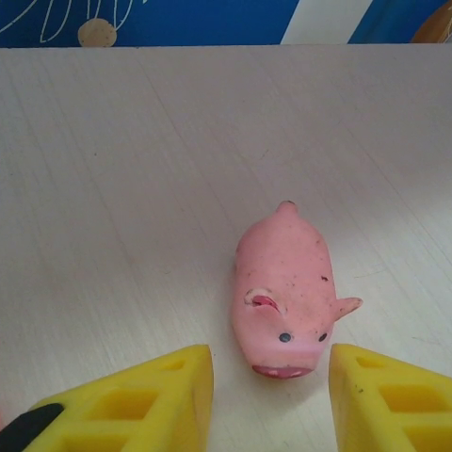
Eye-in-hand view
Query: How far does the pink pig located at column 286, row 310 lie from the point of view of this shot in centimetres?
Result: 9.6
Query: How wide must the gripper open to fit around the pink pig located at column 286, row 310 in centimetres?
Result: 3.2
